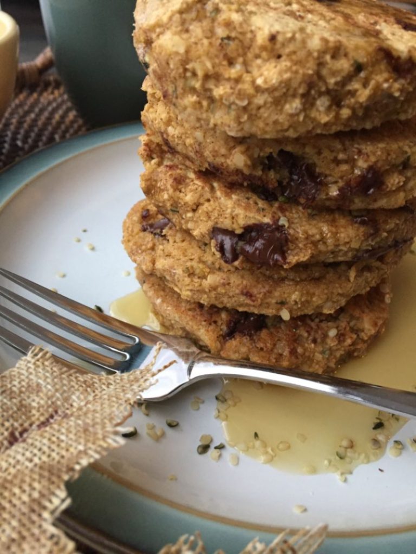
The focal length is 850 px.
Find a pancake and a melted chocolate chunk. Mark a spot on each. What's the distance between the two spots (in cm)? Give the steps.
Pancake: at (243, 277), depth ~ 27.3 cm
Melted chocolate chunk: at (253, 244), depth ~ 26.2 cm
Gap in the image plane ~ 1.1 cm
Depth gap = 27.3 - 26.2 = 1.1 cm
Total distance = sqrt(gap in the image plane**2 + depth gap**2) = sqrt(1.1**2 + 1.1**2) = 1.6 cm
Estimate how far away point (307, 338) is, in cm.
29.2
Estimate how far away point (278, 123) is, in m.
0.232
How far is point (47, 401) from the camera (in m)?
0.248
